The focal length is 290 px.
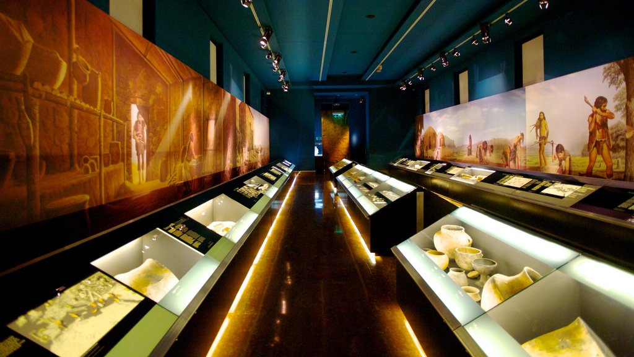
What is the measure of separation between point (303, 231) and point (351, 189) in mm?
1330

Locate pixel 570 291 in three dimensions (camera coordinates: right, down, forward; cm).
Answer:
(108, 48, 123)

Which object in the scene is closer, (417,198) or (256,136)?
(417,198)

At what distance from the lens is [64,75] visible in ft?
6.61

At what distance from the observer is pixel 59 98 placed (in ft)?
6.51

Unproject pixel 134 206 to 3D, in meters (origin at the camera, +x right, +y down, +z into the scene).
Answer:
(-1.78, 0.27, 2.83)

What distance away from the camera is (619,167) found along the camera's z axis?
163 inches

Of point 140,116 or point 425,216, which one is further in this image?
point 425,216

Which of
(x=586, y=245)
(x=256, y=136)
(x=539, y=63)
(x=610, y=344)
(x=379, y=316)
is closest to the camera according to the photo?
(x=610, y=344)

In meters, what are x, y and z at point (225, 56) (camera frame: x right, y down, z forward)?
(-2.15, -2.85, 6.79)

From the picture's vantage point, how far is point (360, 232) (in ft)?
15.7

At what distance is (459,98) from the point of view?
9727mm

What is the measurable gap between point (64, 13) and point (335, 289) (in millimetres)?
3245

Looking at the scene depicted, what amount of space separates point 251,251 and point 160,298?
66.5 inches

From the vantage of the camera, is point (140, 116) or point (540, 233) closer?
point (540, 233)

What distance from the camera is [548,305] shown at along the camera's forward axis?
1.26 meters

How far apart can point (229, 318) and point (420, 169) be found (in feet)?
26.4

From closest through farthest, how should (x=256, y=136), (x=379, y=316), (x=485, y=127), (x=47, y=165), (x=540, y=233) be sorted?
(x=540, y=233), (x=47, y=165), (x=379, y=316), (x=485, y=127), (x=256, y=136)

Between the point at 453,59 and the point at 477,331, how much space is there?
951 cm

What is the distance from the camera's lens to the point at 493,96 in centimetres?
715

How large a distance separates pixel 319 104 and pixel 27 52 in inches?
548

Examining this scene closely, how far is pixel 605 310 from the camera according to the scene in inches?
43.2

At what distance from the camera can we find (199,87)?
460 centimetres
